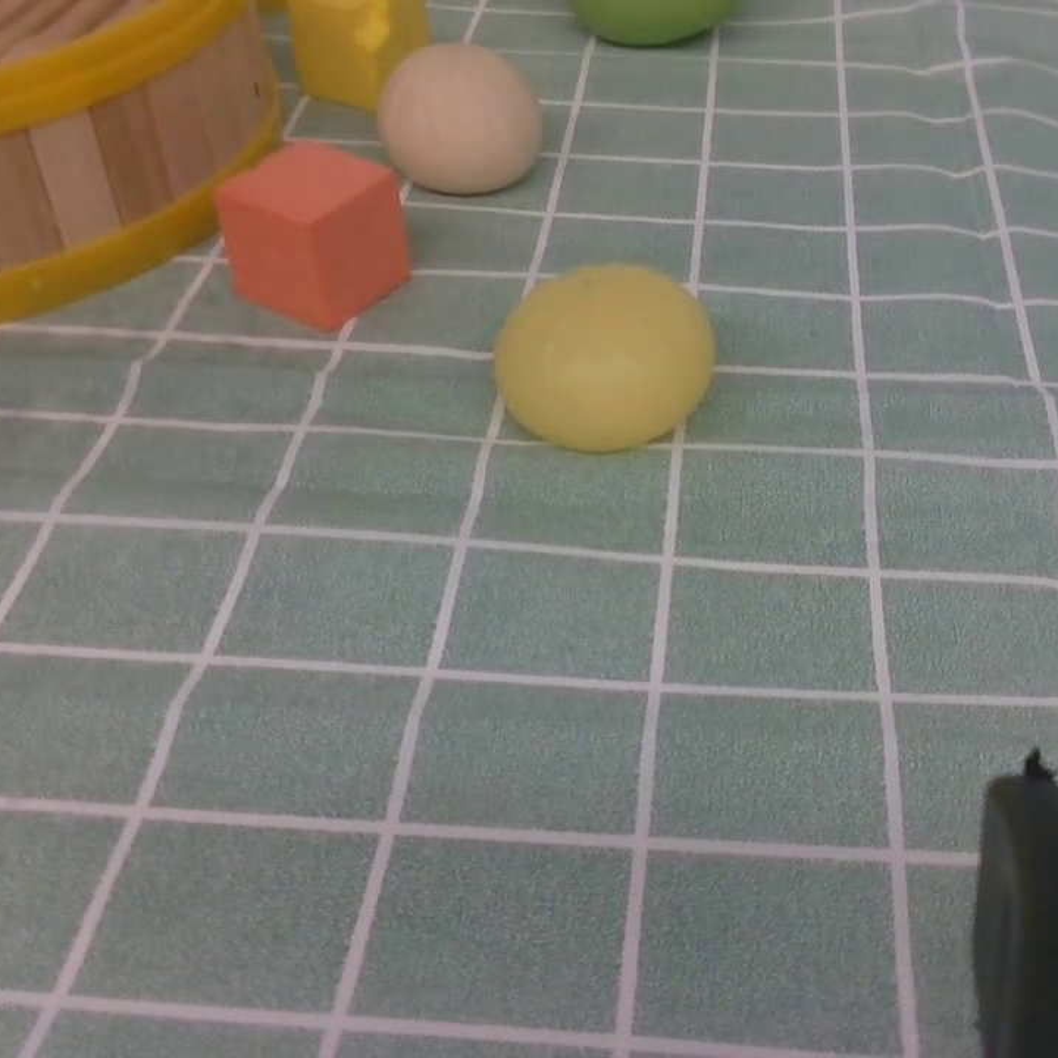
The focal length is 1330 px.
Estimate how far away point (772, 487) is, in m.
0.314
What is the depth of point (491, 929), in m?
0.220
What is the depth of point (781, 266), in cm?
39.4
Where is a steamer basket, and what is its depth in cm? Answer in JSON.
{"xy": [8, 141], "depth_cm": 33.7}
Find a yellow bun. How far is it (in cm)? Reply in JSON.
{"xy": [607, 335], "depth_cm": 29.8}
